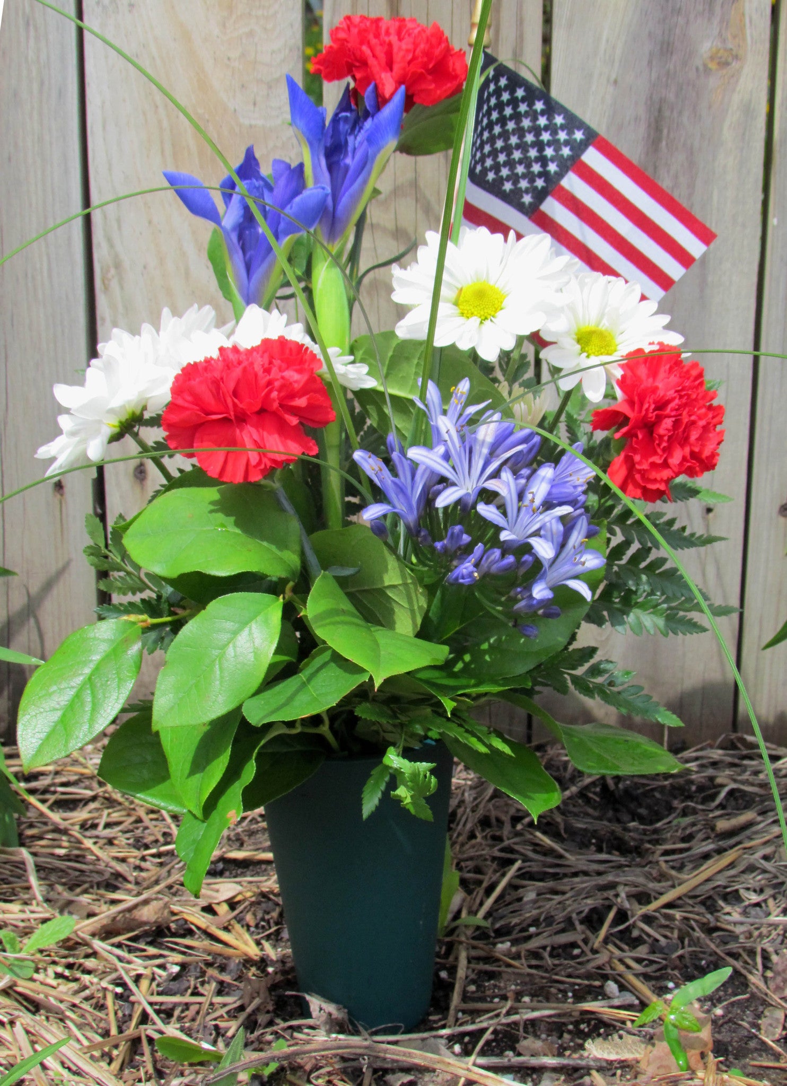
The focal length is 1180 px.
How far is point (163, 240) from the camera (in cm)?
79.3
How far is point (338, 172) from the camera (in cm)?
57.4
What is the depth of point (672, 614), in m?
0.588
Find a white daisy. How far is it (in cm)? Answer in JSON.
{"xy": [127, 383], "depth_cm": 54.9}
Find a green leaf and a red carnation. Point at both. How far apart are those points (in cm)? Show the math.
Green leaf: pixel (215, 533), depth ≈ 52.5 cm
Red carnation: pixel (248, 408), depth ≈ 49.2 cm
Offset in the image plane ≈ 5.6 cm
Depth offset = 52.5 − 49.2 = 3.3 cm
Straight-line distance = √(offset in the image plane² + depth offset²) = √(5.6² + 3.3²) = 6.5 cm
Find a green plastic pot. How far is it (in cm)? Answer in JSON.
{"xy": [363, 891], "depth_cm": 59.2}
